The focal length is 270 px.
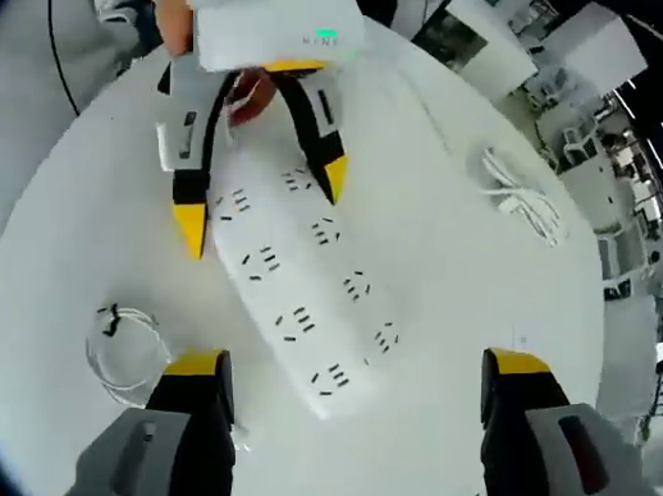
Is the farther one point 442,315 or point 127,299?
point 442,315

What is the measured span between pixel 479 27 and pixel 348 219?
6.250 feet

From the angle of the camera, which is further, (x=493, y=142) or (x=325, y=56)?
(x=493, y=142)

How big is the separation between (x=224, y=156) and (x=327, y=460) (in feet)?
0.82

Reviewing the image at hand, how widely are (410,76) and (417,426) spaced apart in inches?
18.51

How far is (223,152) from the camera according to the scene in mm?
183

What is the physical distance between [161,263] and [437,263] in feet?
0.81

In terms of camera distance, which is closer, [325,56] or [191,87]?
[325,56]

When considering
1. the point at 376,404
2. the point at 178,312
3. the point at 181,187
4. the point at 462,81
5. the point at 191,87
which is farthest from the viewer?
the point at 462,81

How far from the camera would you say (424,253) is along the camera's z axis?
257 millimetres

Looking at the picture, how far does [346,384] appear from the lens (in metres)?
0.17

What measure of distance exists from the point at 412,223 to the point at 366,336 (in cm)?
13.4

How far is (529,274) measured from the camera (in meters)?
0.33

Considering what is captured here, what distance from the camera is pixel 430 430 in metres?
0.20

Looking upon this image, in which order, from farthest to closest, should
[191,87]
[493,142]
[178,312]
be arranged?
1. [493,142]
2. [178,312]
3. [191,87]

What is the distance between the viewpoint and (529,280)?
0.32m

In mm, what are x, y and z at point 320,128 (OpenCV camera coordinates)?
(-9, -83, 177)

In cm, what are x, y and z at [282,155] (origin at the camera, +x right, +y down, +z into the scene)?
(-4.0, -7.3, 20.3)

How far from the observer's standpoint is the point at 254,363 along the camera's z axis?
6.87 inches

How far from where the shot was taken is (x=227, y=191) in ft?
0.57

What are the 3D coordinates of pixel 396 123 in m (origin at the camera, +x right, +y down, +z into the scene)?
(0.077, -0.154, 0.301)

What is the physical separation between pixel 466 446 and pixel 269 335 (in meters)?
0.25

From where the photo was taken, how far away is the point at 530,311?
1.012 ft
